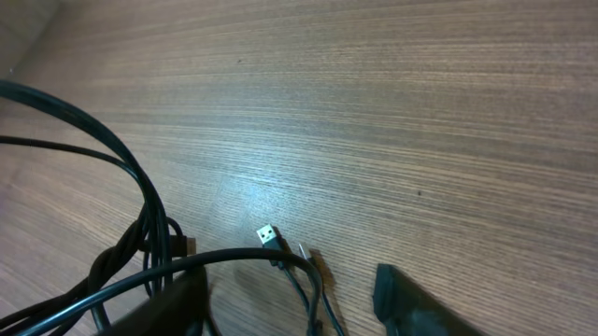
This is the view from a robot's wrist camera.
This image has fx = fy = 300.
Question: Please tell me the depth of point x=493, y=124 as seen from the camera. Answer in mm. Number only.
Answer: 196

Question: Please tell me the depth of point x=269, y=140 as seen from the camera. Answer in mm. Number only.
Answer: 267

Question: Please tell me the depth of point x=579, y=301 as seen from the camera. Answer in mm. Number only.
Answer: 148

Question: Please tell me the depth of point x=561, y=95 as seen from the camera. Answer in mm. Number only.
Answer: 187

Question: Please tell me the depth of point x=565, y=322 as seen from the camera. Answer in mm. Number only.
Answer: 148

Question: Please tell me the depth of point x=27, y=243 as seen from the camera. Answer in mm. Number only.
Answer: 354

